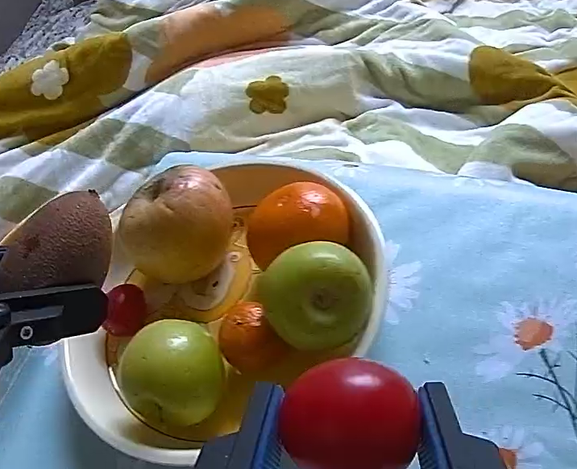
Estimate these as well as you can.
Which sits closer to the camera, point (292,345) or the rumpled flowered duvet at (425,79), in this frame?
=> point (292,345)
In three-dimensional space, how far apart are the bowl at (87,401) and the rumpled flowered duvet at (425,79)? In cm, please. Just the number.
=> 60.6
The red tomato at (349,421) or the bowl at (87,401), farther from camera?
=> bowl
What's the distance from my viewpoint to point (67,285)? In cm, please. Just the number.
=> 17.1
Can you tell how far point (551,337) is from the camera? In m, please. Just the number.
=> 0.232
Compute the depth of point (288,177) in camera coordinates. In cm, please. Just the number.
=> 31.7
